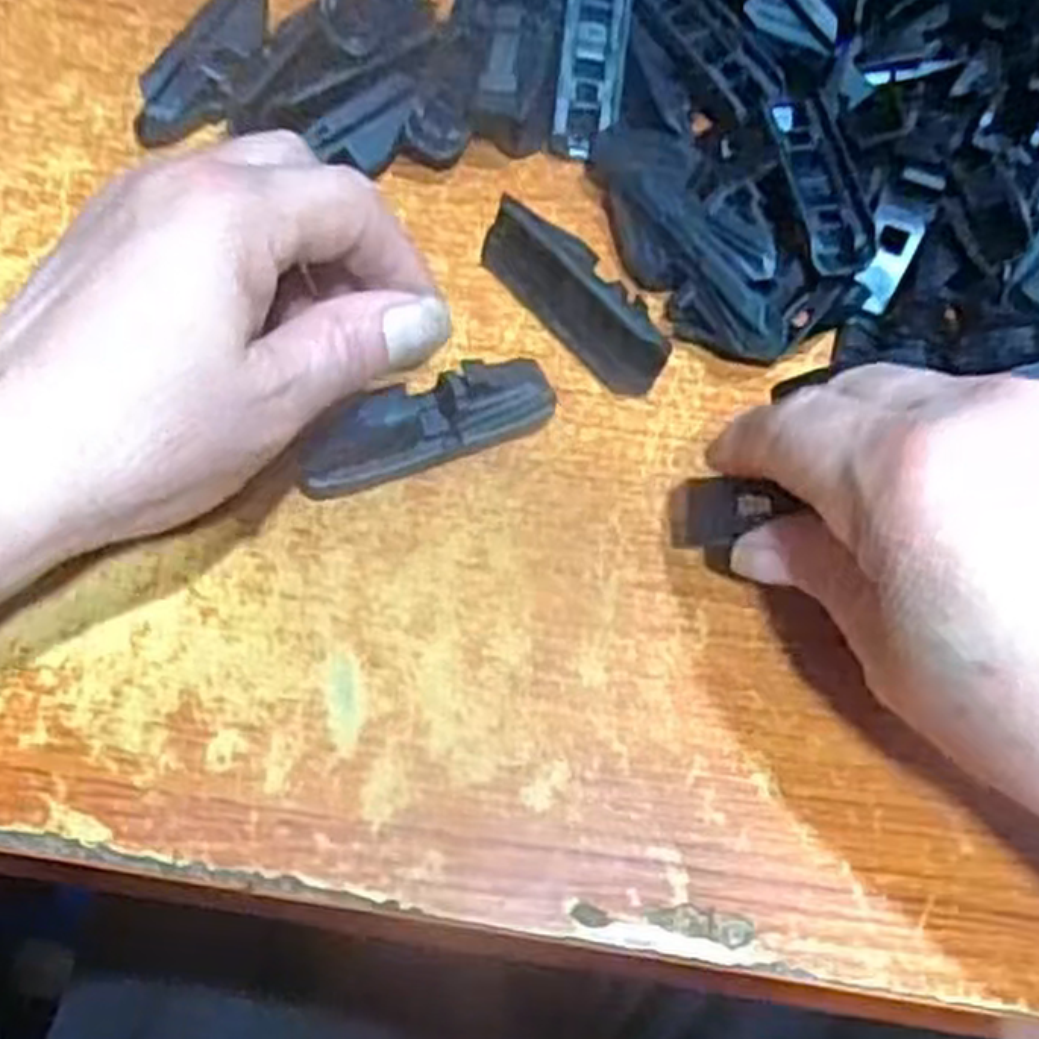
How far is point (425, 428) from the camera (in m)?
0.31
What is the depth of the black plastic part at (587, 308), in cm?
34.2
